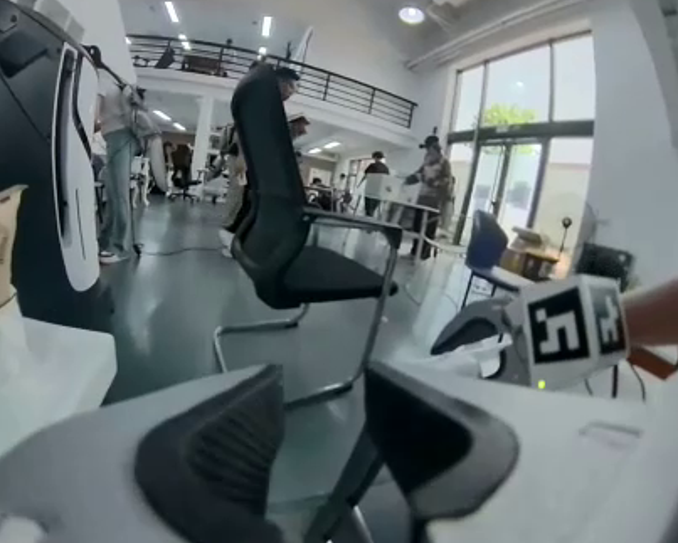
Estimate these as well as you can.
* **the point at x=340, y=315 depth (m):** 1.463
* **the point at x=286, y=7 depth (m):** 3.576
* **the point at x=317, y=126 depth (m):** 5.202
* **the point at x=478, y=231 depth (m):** 1.536
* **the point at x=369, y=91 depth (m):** 4.918
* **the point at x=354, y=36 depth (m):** 4.262
